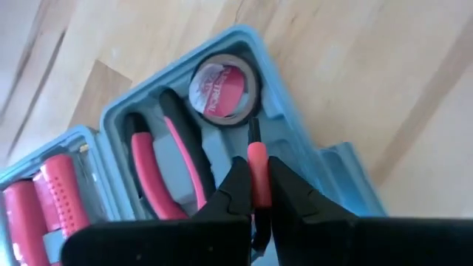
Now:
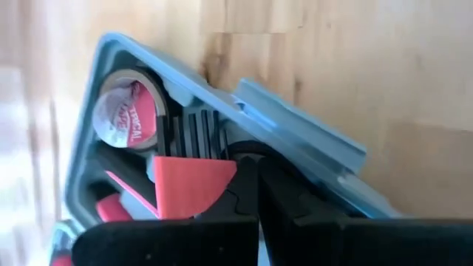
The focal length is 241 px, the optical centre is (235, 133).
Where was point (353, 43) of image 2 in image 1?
[308, 91]
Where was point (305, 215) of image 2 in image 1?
on the gripper
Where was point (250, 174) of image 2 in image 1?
on the gripper
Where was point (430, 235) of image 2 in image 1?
on the gripper
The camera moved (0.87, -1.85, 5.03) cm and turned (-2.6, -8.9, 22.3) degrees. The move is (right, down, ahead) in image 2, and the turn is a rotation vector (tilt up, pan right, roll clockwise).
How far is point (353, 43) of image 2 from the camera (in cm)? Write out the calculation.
In image 1: (308, 91)
Lens distortion: small
Corrected for the turn = (308, 91) rotated by (2.6, 8.9, -22.3) degrees = (326, 43)
Disparity in x = 326 - 353 = -27 px
Pixels from centre = 326 - 235 = 91 px
Depth = (focal length · move right - pixels from centre · move ahead) / disparity = (241 · 0.87 - 91 · 5.03) / (-27) = (209.67 - 457.73) / (-27) = -248.06 / (-27) = 9.2 cm
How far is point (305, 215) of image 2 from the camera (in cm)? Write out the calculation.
In image 1: it moves with the camera, so can't triangulate
Estimated depth ≈ 6.1 cm
